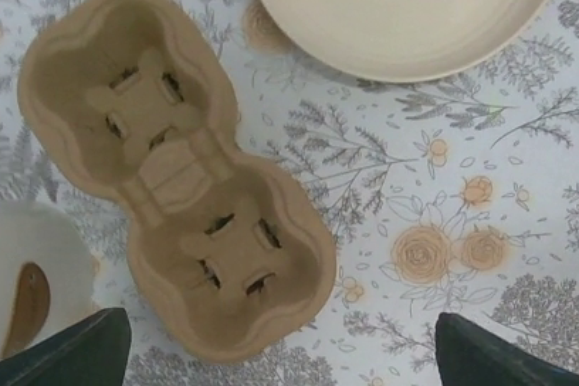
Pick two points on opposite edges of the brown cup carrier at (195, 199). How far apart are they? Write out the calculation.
True span ≈ 21.3 cm
Edge pixels: (71, 13), (285, 334)
Span in pixels = √((285 − 71)² + (334 − 13)²) = 386 px
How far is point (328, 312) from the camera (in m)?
0.383
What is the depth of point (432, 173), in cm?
36.9
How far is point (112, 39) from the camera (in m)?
0.317
